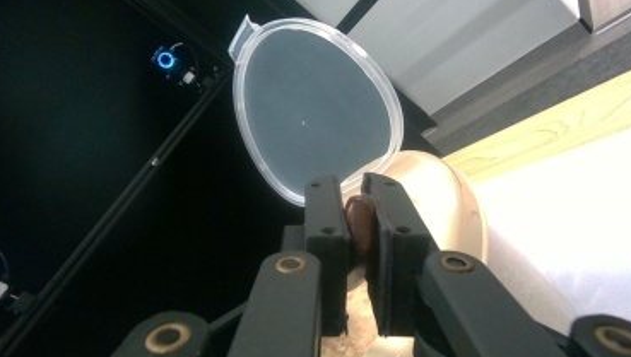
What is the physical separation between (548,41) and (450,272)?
1.928 metres

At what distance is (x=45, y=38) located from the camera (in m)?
1.151

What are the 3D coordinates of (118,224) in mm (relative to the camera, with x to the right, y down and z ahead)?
(-597, 140, 1121)

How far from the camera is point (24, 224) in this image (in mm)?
999

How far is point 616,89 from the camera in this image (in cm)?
35.9

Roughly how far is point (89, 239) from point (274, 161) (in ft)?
3.235

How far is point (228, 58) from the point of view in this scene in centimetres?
147.8

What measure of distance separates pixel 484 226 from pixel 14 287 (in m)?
1.190

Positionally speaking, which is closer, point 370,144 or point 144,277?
point 370,144

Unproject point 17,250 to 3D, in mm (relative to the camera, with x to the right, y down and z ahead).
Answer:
(-791, 191, 977)

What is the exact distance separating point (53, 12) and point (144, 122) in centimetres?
42.8

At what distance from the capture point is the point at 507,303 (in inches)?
2.34

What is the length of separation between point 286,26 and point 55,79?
1210mm

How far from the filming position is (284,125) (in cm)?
29.3

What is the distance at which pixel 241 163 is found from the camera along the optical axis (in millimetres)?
1409

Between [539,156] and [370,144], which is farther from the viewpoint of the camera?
[539,156]

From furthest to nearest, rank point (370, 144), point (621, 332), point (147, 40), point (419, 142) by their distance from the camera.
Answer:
point (419, 142) → point (147, 40) → point (370, 144) → point (621, 332)

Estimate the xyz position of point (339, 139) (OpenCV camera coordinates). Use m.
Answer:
(0.017, -0.028, 0.263)

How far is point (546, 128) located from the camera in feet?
1.329

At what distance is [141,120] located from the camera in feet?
4.117

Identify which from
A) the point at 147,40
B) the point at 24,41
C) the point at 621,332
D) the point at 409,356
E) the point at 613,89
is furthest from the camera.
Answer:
the point at 147,40

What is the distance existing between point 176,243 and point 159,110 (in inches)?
18.56

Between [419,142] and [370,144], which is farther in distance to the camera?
[419,142]
